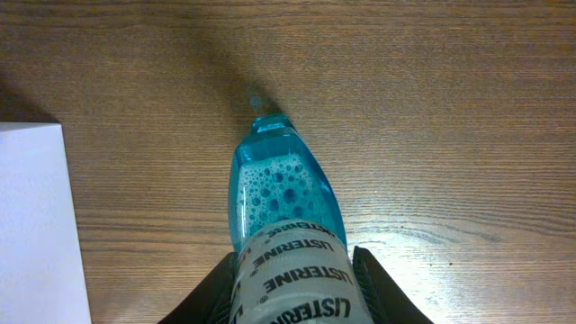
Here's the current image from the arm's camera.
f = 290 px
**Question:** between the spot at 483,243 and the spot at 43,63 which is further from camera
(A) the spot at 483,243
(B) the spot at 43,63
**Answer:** A

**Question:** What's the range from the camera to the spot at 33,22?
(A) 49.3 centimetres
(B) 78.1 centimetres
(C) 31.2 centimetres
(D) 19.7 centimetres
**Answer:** D

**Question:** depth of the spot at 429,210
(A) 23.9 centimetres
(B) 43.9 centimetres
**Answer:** A

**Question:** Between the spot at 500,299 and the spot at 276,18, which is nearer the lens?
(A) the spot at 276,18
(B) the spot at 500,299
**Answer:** A

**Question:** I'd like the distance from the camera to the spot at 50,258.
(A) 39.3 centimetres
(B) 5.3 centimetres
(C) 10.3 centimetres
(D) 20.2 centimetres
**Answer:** D

